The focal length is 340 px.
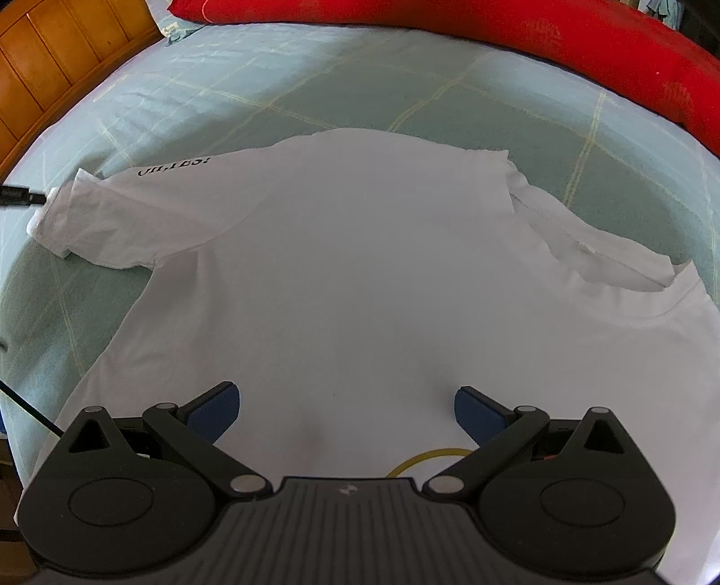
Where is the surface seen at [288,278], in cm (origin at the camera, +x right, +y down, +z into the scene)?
(-4.0, -0.8, 18.7)

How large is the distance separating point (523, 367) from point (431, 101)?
0.252 metres

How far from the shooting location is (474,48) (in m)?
0.341

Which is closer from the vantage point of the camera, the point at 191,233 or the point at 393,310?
the point at 393,310

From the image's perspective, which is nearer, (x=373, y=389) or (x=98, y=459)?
(x=98, y=459)

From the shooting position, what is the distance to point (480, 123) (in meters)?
0.251

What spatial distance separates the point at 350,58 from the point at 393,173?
25.4 centimetres

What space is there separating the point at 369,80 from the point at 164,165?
0.751ft

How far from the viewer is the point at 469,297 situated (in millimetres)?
168

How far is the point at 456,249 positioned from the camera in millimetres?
183

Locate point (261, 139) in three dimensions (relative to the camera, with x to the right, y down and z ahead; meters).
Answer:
(-0.088, -0.140, 0.275)

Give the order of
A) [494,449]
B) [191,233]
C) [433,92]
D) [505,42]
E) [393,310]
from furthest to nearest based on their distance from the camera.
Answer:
[505,42] → [433,92] → [191,233] → [393,310] → [494,449]

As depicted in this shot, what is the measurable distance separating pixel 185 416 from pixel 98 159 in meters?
0.462

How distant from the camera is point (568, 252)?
17.4 centimetres

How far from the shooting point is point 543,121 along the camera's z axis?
9.82 inches

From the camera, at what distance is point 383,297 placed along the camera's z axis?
174 mm

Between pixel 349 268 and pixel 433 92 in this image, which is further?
pixel 433 92

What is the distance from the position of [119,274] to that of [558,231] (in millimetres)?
318

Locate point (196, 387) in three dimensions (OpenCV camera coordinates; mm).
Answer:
(-89, 51, 163)

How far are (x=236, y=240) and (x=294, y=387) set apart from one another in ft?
0.350

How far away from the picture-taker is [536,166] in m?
0.220

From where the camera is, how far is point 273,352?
6.57 inches

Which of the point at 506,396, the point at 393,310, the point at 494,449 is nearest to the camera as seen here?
the point at 494,449
